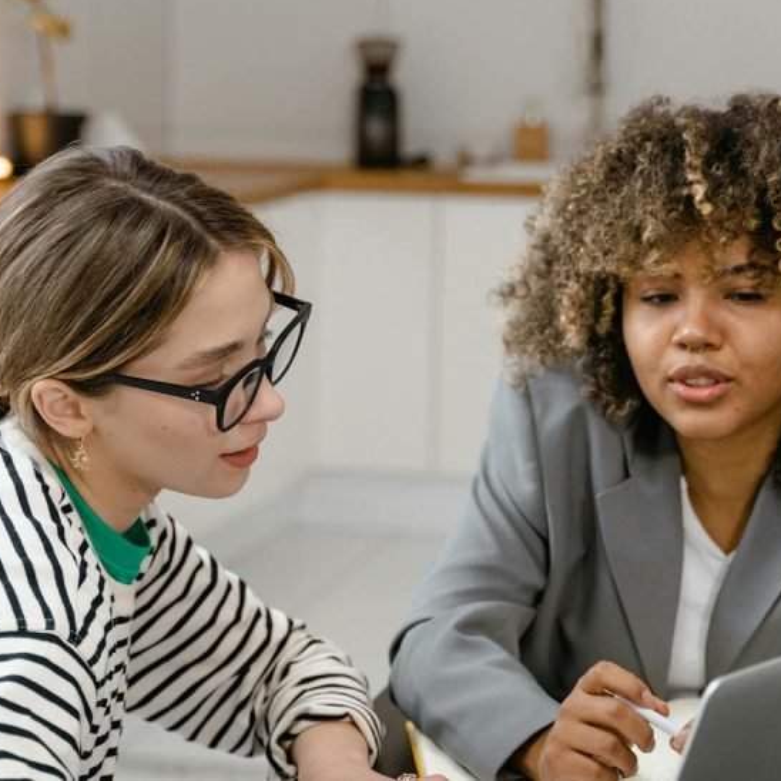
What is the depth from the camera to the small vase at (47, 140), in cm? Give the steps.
Edge pixels: (4, 136), (83, 136)
True span parallel to the image plane ≈ 17.2 cm
Span in the image = 83 - 4 = 79 px
Focal length ≈ 2030 px
Distance from the camera = focal length * true span / span in the image = 2030 * 17.2 / 79 = 442.0 cm
